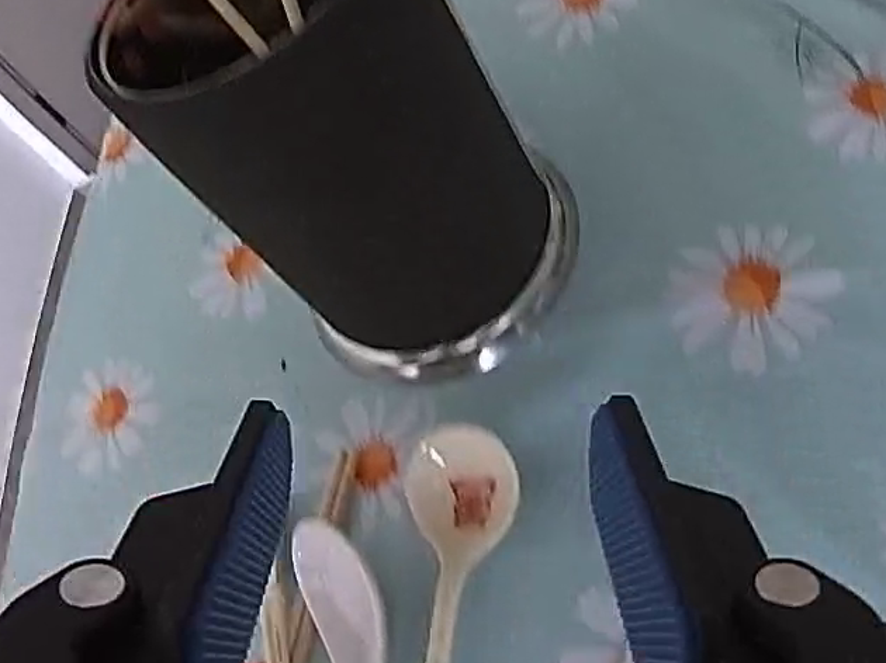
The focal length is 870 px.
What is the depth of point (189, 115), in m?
0.22
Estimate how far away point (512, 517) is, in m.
0.27
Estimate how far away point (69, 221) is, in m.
1.92
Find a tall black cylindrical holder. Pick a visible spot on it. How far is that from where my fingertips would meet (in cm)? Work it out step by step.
Where the fingertips would meet: pixel (443, 447), depth ≈ 12.9 cm
Tall black cylindrical holder: pixel (332, 124), depth ≈ 23.1 cm
Forward = object depth − fingertip depth = 23.1 − 12.9 = 10.2 cm
Right of the fingertips ≈ -2.9 cm
Down from the fingertips ≈ -6.0 cm
Total distance = √(forward² + right² + down²) = √(10.2² + (-2.9)² + (-6.0)²) = 12.2 cm
